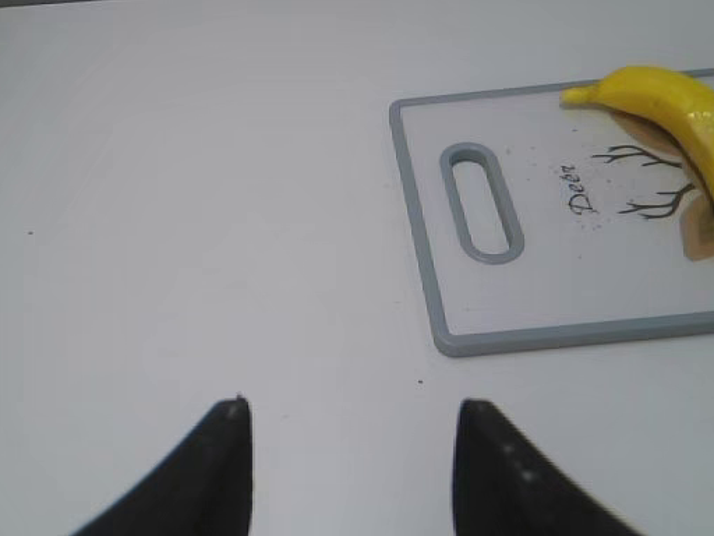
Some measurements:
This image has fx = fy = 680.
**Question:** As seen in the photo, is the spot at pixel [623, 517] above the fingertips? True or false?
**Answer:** False.

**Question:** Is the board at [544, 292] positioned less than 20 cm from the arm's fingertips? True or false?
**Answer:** False.

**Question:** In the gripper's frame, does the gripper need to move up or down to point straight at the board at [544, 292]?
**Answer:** Down.

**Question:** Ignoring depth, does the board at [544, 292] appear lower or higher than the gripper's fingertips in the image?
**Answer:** Higher.

